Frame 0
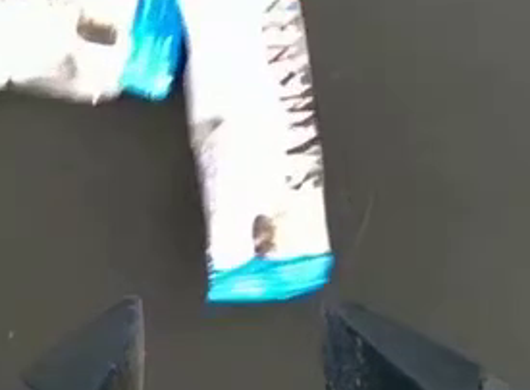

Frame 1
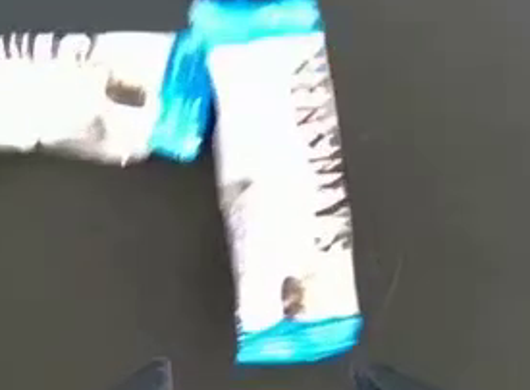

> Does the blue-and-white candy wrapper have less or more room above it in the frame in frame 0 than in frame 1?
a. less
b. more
a
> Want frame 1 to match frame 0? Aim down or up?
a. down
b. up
a
